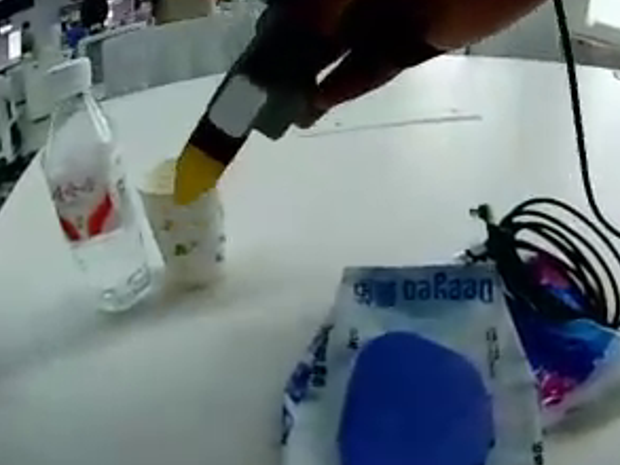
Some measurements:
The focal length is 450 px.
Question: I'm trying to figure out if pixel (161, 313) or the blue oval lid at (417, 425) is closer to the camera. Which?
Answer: The blue oval lid at (417, 425), I think.

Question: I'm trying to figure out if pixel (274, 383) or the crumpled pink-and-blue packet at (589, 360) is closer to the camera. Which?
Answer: The crumpled pink-and-blue packet at (589, 360), I think.

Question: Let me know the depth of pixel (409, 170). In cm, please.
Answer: It's about 47.5 cm away.

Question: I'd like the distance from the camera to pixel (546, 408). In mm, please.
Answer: Somewhere near 192 mm.

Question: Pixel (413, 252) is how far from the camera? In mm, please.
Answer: The camera is 337 mm from pixel (413, 252).

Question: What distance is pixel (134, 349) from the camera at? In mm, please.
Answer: Depth: 274 mm.

